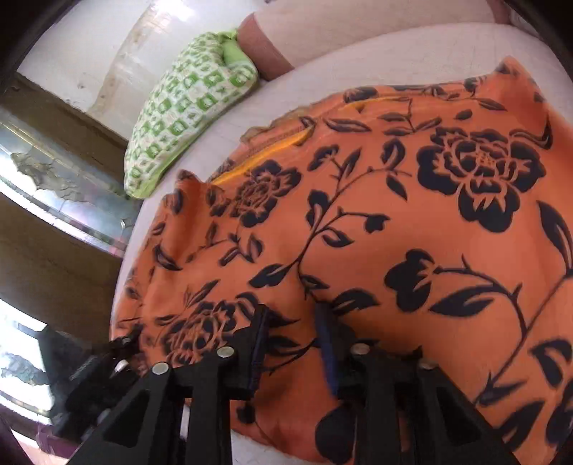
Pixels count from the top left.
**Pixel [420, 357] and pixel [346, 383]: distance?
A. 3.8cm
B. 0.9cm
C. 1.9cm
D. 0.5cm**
A.

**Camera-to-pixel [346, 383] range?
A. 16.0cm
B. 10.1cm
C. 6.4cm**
C.

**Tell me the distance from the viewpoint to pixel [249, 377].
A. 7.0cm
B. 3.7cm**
A.

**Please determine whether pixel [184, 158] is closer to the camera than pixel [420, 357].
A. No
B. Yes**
A.

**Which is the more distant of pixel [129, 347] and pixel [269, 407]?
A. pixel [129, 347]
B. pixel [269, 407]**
A.

